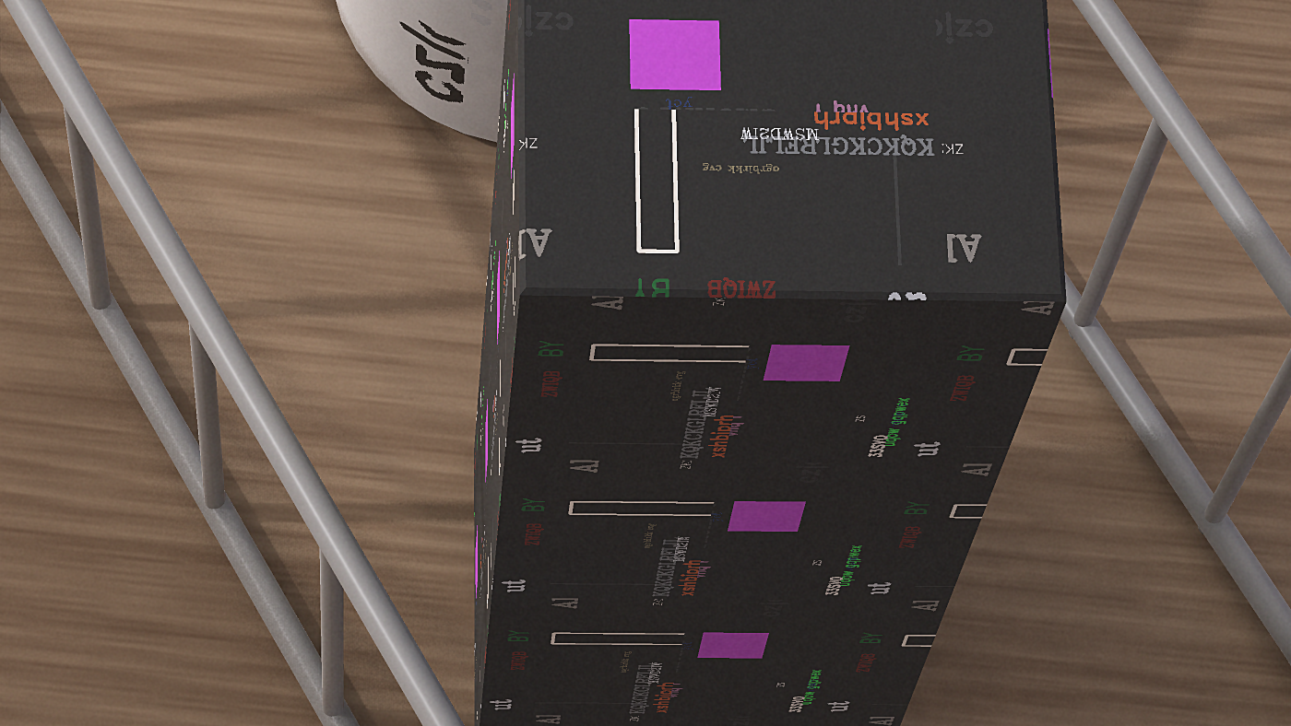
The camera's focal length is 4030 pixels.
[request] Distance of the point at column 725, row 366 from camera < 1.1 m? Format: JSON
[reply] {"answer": true}
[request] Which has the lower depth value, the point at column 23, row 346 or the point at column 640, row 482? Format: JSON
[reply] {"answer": "point at column 640, row 482"}
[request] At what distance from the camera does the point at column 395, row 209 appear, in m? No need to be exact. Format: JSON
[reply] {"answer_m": 0.78}
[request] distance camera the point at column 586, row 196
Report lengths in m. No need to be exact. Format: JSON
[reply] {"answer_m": 0.54}
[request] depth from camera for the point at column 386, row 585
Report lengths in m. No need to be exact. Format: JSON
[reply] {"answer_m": 0.75}
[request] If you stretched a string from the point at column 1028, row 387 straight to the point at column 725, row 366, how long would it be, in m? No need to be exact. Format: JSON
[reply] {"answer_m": 0.04}
